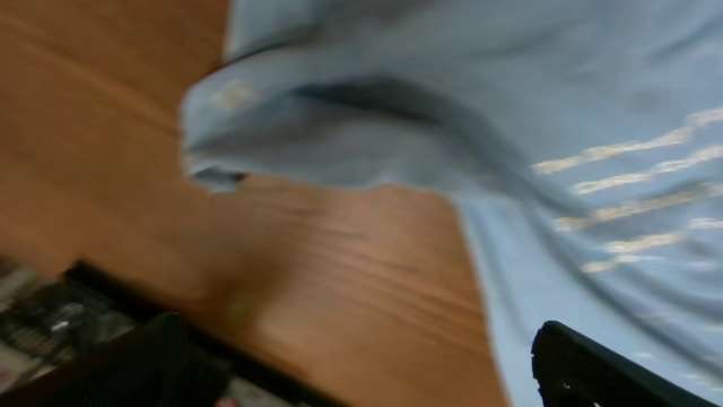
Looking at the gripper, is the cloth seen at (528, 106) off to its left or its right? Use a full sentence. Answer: The cloth seen at (528, 106) lies to the gripper's right.
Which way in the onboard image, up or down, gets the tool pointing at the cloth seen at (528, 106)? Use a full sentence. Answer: Pointing the TCP at the cloth seen at (528, 106) means moving it in the image up.
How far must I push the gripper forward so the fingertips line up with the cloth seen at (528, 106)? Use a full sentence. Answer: Along where the gripper points, the separation between its tips and the cloth seen at (528, 106) is 12.4 centimeters.
